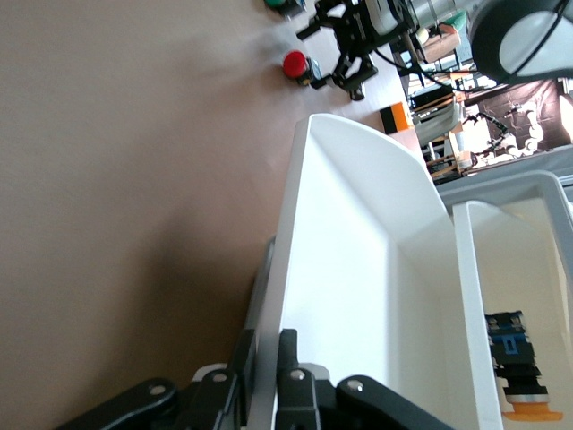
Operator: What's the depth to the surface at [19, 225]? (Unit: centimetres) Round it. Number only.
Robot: 21
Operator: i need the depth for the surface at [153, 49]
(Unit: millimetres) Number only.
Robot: 325
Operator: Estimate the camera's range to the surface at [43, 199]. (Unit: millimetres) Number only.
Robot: 223
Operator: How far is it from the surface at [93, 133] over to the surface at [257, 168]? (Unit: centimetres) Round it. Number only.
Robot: 20
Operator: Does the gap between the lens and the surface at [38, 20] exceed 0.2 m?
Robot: yes
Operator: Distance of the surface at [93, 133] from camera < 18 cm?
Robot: no
